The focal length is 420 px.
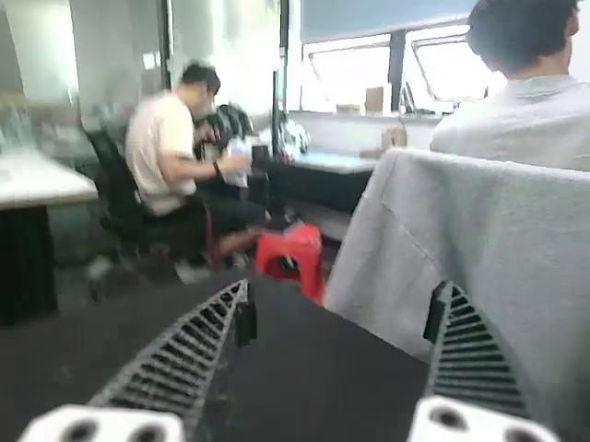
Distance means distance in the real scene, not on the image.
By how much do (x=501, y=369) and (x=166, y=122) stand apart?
64.72 inches

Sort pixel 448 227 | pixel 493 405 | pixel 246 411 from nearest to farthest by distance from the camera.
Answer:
pixel 493 405 → pixel 246 411 → pixel 448 227

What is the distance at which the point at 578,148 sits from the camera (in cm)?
57.9

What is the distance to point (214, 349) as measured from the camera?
99 millimetres

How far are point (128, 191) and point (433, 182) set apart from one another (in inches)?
54.85

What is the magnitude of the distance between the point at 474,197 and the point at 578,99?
0.235m

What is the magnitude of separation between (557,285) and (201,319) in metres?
0.493

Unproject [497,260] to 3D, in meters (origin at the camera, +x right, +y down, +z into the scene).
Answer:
(0.258, 0.055, 0.523)

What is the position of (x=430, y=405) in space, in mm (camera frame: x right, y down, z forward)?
(26, 35, 77)

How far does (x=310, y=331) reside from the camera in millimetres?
543

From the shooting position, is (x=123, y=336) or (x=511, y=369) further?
(x=123, y=336)

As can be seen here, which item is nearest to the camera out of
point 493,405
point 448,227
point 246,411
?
point 493,405

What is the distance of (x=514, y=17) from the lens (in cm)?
66.3

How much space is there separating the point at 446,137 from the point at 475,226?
23.9cm

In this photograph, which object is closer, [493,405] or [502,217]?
[493,405]

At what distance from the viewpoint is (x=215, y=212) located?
1.763 m

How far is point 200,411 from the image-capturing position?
0.083 m

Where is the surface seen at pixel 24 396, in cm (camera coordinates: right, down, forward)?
(-27.1, 18.4, 42.7)

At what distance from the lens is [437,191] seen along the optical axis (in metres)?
0.591

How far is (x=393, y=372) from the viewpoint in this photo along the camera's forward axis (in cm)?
46.6

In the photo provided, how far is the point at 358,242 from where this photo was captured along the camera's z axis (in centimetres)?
65.6

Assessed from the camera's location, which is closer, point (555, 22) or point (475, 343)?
point (475, 343)

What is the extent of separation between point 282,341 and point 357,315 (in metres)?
0.181
